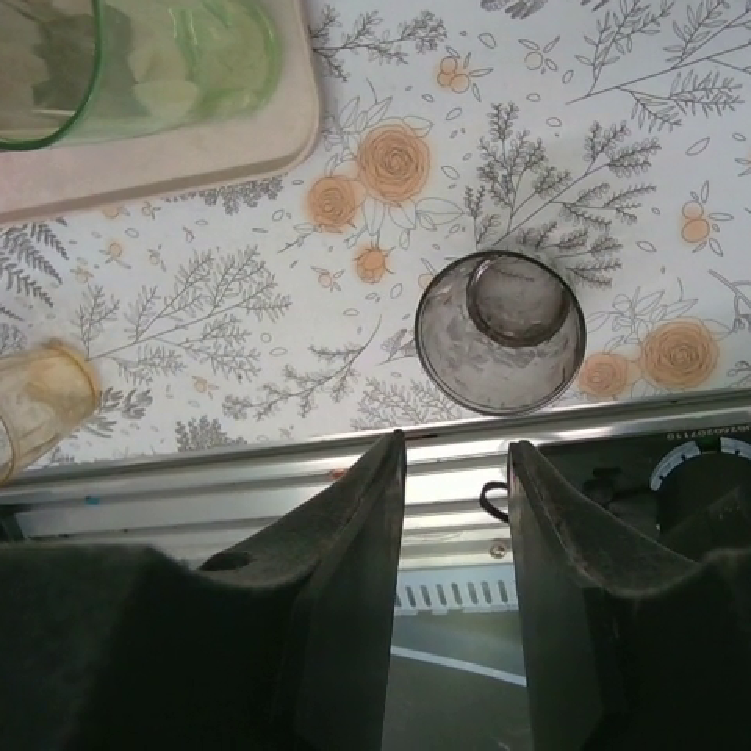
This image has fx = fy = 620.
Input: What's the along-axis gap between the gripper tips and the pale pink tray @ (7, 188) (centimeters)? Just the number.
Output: 24.0
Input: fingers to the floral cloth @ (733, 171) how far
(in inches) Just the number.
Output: 8.8
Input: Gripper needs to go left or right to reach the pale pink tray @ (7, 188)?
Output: left
